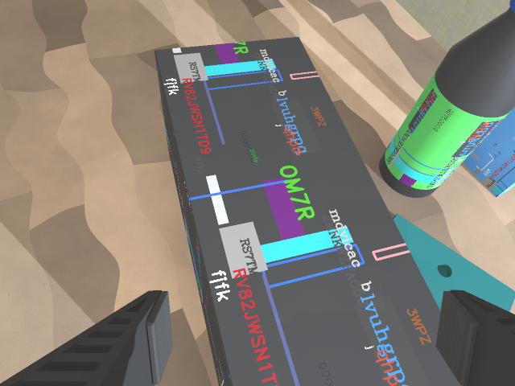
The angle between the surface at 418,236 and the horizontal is 0°.
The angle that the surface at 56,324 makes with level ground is 0°.
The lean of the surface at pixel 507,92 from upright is 25°.
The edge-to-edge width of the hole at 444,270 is 1.2 cm.
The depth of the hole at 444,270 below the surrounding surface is 0.7 cm.
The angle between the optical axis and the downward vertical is 32°.
